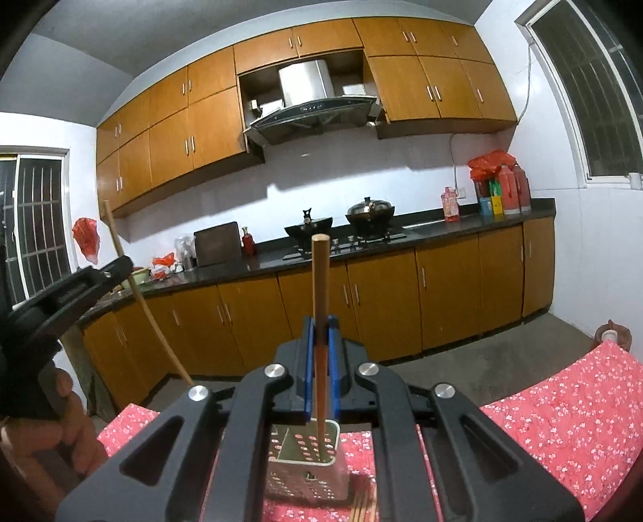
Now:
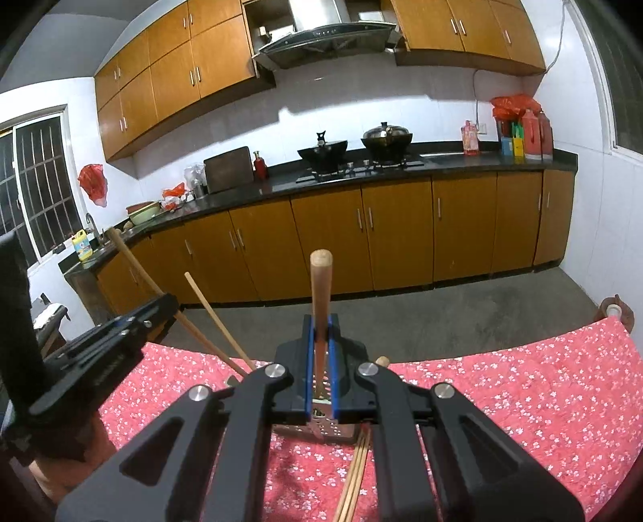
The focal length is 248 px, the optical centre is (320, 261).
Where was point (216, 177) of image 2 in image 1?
[205, 250]
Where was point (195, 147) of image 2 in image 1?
[186, 218]
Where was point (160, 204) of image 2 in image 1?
[150, 271]
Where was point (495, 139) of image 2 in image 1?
[474, 201]
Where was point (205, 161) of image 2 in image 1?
[195, 233]
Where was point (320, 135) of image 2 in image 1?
[306, 212]
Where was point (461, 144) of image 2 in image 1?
[441, 211]
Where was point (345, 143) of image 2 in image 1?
[330, 219]
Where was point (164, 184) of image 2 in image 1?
[155, 252]
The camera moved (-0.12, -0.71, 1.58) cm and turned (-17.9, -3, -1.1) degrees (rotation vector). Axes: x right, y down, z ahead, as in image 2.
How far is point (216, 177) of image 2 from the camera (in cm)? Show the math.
Same point in image 1: (205, 250)
Lens distortion: too large to triangulate
Depth by eye ≈ 178.6 cm
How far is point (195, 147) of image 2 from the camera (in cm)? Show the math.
Same point in image 1: (186, 218)
Lens distortion: too large to triangulate
Depth by eye ≈ 173.9 cm
